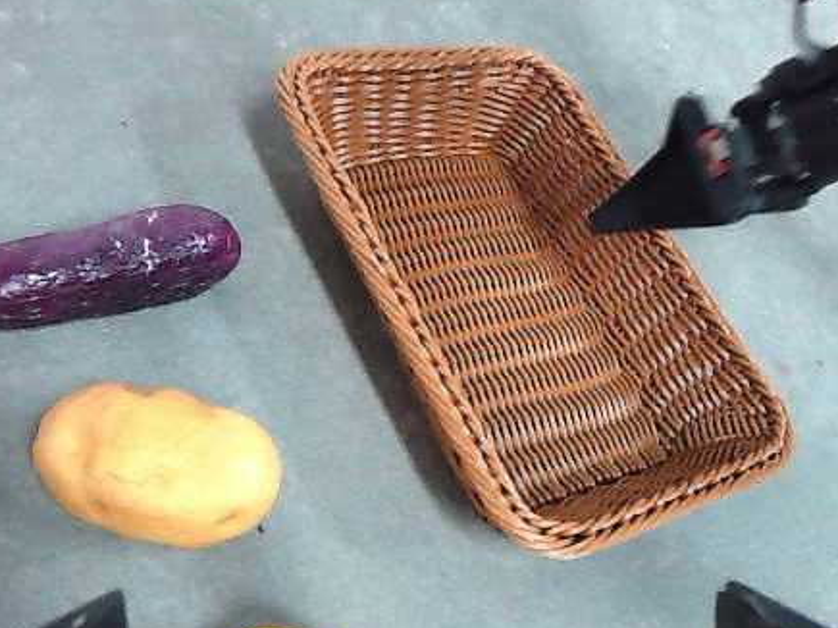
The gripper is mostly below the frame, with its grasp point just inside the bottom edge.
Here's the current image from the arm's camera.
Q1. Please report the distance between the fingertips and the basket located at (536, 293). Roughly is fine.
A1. 408 mm from the fingertips.

